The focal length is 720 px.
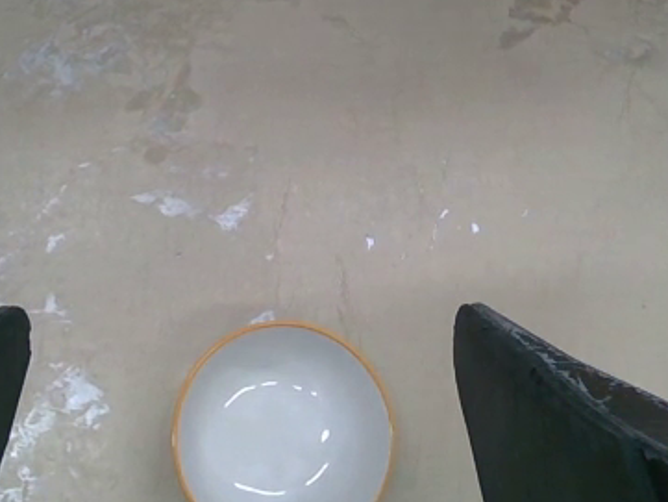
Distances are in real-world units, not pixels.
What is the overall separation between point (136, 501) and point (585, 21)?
17.70 inches

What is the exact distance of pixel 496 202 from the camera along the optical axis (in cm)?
48.2

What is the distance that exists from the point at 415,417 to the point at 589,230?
0.175 m

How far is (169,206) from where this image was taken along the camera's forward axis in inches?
17.14

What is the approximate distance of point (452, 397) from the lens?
0.440 metres

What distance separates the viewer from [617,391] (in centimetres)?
10.0

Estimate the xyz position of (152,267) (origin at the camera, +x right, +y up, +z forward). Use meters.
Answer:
(-0.108, -0.010, 0.423)

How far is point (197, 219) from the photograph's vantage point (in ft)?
1.434

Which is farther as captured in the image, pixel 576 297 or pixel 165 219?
pixel 576 297

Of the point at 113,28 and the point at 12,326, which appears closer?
the point at 12,326

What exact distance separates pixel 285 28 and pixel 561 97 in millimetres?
201

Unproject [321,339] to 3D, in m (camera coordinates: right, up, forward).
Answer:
(-0.008, -0.047, 0.387)

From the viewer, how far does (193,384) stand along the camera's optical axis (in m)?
0.372

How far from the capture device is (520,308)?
465 mm

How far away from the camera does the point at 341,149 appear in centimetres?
47.0

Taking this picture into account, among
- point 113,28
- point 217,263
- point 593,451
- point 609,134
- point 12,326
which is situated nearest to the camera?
point 593,451

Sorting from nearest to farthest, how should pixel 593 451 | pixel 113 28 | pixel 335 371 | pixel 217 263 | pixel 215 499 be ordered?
pixel 593 451 → pixel 215 499 → pixel 335 371 → pixel 217 263 → pixel 113 28

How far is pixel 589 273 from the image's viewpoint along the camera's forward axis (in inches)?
18.95

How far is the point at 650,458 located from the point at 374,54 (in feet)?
1.467

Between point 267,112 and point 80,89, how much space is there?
0.397 feet

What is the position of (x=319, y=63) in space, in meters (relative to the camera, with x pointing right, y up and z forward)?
(-0.010, 0.127, 0.484)

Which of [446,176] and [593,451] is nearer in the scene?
[593,451]

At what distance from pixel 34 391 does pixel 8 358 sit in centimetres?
28.1
